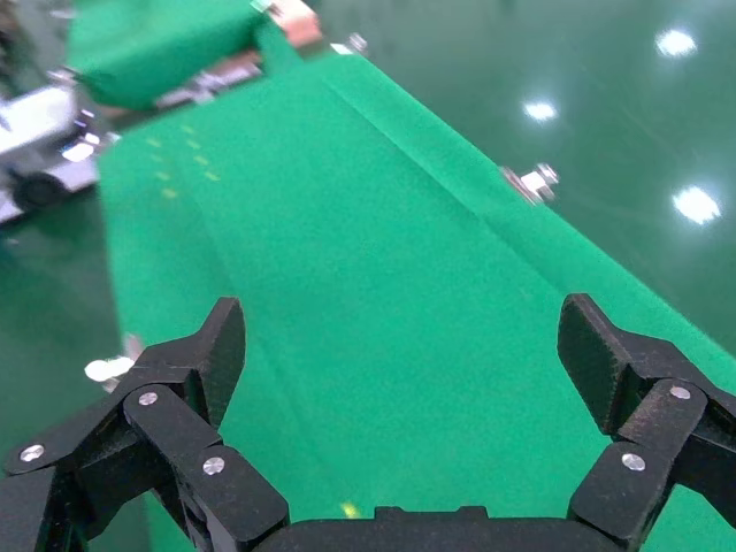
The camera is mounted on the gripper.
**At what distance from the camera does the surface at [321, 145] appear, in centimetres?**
81.5 cm

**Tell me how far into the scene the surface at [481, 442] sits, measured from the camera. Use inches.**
18.1 in

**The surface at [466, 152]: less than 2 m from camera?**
yes

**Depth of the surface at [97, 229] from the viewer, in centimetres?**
164.2 cm

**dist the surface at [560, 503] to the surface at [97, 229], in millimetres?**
1652 mm

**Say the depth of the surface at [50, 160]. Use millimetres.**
1700 mm

